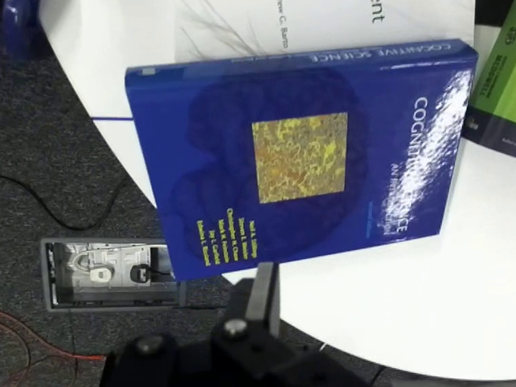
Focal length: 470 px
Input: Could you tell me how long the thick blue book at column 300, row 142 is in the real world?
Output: about 25.4 centimetres
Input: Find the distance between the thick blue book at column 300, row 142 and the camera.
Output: about 36.2 centimetres
